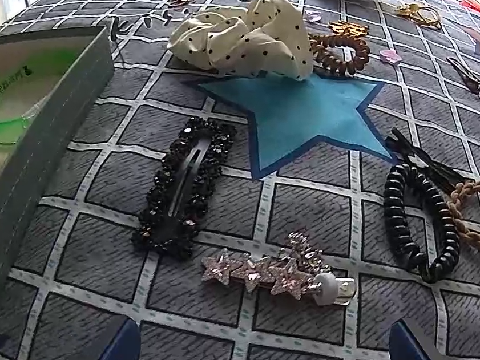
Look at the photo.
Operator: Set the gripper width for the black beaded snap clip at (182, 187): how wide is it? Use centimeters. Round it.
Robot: 3cm
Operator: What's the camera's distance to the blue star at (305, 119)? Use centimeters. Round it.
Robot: 20cm
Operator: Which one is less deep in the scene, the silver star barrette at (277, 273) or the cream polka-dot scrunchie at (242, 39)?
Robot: The silver star barrette
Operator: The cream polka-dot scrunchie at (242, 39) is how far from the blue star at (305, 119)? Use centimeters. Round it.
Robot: 6cm
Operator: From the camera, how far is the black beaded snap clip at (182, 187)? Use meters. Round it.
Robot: 0.16m
